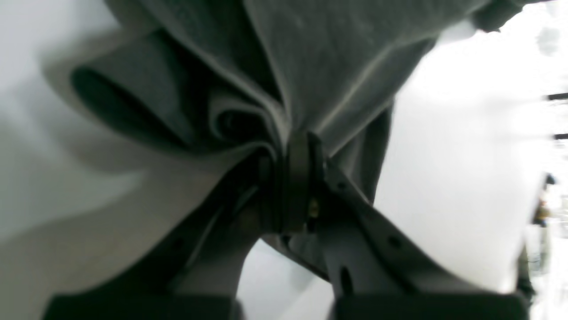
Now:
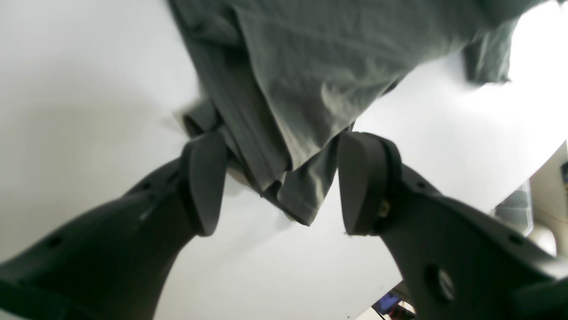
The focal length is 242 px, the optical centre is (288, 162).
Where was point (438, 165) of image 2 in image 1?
out of view
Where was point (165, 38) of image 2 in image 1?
out of view
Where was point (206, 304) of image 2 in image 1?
out of view
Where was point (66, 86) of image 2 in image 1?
out of view
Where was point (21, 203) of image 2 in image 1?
out of view
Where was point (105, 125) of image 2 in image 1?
out of view
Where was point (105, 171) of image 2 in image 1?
out of view
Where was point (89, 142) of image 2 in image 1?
out of view
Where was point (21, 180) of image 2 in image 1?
out of view
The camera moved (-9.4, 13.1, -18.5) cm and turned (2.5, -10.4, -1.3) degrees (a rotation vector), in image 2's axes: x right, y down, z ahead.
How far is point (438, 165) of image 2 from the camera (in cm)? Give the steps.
In image 1: out of view, so can't triangulate
Estimated depth: about 32.9 cm
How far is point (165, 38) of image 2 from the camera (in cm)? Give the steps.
In image 1: out of view, so can't triangulate
Estimated depth: about 20.5 cm
